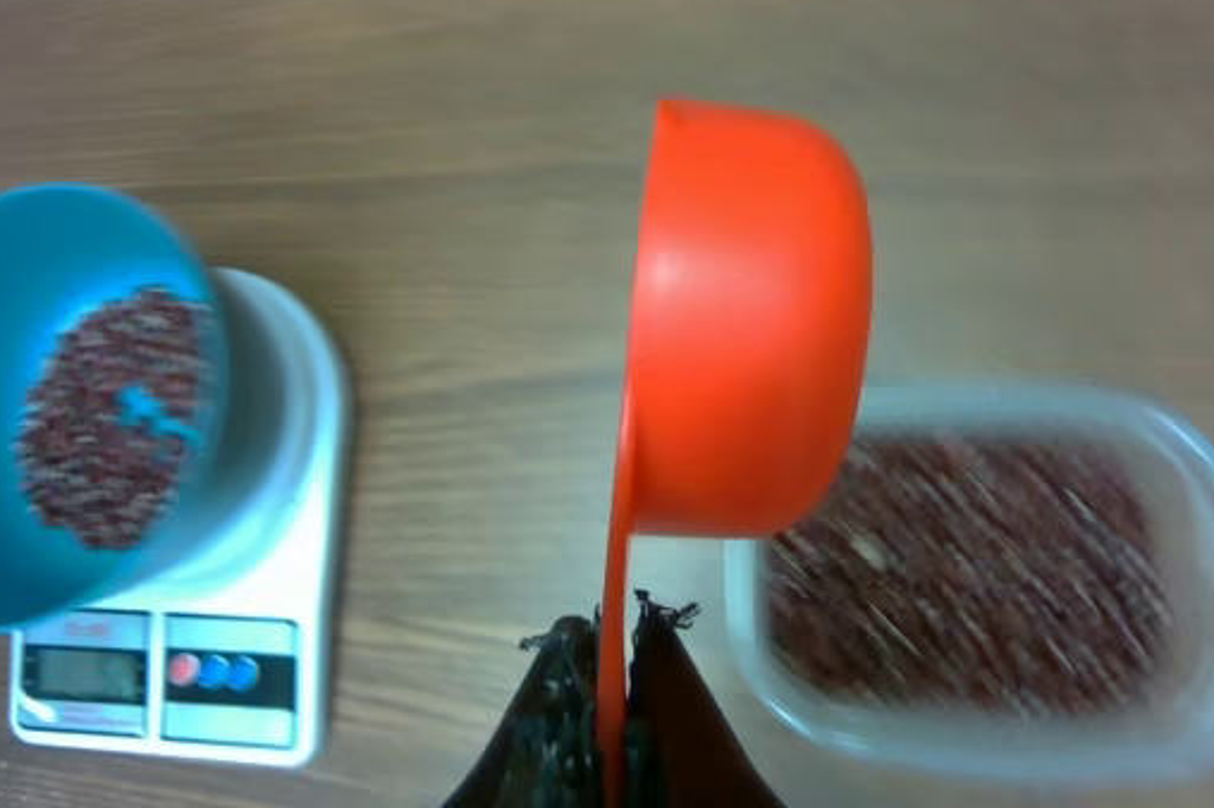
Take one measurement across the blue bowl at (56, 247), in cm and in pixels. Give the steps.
Physical size ≈ 16.5 cm
Opposite edges: (51, 185), (51, 613)
Size in the image = 613 - 185 = 428 px
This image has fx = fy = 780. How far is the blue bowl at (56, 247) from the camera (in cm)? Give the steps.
Distance = focal length × physical size / size in the image = 780 × 16.5 / 428 = 30.1 cm
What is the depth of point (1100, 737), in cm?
23.8
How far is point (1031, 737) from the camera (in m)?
0.247
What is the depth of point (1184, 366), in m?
0.310
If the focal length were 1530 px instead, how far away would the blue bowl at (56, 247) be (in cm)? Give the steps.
Distance = focal length × physical size / size in the image = 1530 × 16.5 / 428 = 59.0 cm
